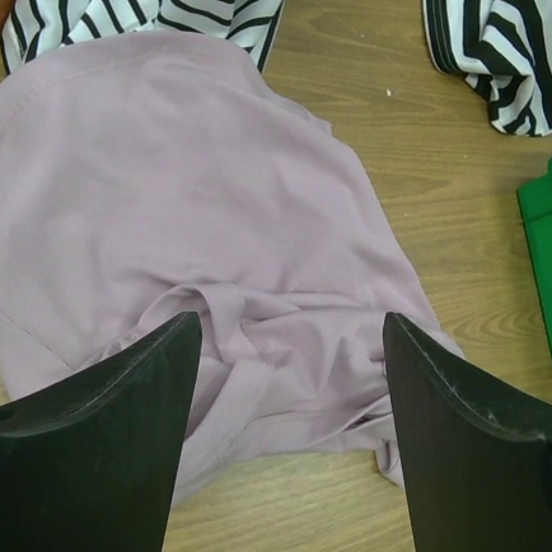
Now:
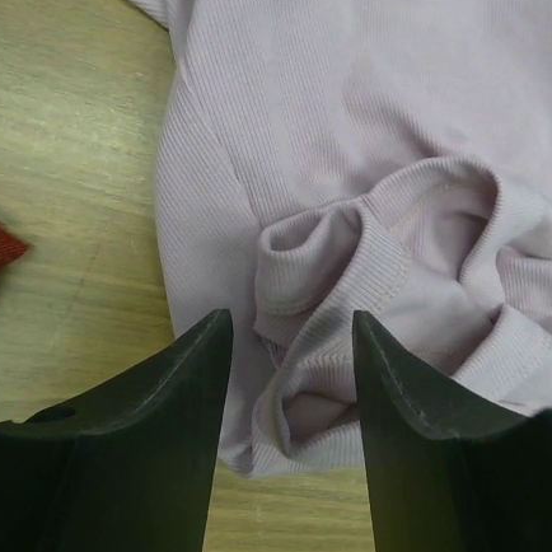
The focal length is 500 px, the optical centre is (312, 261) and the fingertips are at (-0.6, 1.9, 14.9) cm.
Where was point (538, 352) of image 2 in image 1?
[263, 378]
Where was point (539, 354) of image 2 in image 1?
[265, 379]
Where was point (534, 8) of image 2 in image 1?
[206, 180]
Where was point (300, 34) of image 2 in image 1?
[60, 255]
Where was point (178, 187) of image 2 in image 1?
[13, 365]
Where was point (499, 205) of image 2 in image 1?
[209, 305]
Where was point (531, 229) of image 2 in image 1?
[243, 307]
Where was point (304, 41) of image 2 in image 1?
[65, 256]
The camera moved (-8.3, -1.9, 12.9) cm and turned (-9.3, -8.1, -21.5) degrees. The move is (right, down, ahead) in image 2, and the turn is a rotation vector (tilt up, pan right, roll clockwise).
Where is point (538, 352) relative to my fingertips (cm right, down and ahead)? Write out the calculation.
In image 1: (263, 378)
Lens distortion: small
Without the rotation = (263, 378) rotated by (9.3, 8.1, 21.5) degrees = (309, 284)
Disparity in x = 309 - 538 = -229 px
Pixels from centre = 309 - 312 = -3 px
Depth = (focal length * move right - pixels from centre * move ahead) / disparity = (500 * (-8.3) - (-3) * 12.9) / (-229) = (-4150 - (-38.7)) / (-229) = -4111.3 / (-229) = 18.0 cm
Right of the camera = (x - centre x) * depth / focal length = (538 - 312) * 18.0 / 500 = 8.1 cm
Down from the camera = (y - centre y) * depth / focal length = (352 - 261) * 18.0 / 500 = 3.3 cm
Offset = (right, down, depth) - fingertips = (8.1, 3.3, 18.0) - (-0.6, 1.9, 14.9) = (8.7, 1.4, 3.1) cm
If I closed now, would that point be between the fingertips? no
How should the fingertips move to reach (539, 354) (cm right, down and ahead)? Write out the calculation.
In image 1: (265, 379)
Lens distortion: small
Without the rotation = (265, 379) rotated by (9.3, 8.1, 21.5) degrees = (311, 285)
Disparity in x = 311 - 539 = -228 px
Pixels from centre = 311 - 312 = -1 px
Depth = (focal length * move right - pixels from centre * move ahead) / disparity = (500 * (-8.3) - (-1) * 12.9) / (-228) = (-4150 - (-12.9)) / (-228) = -4137.1 / (-228) = 18.1 cm
Right of the camera = (x - centre x) * depth / focal length = (539 - 312) * 18.1 / 500 = 8.2 cm
Down from the camera = (y - centre y) * depth / focal length = (354 - 261) * 18.1 / 500 = 3.4 cm
Offset = (right, down, depth) - fingertips = (8.2, 3.4, 18.1) - (-0.6, 1.9, 14.9) = (8.8, 1.5, 3.2) cm
If I closed now, would that point be between the fingertips? no
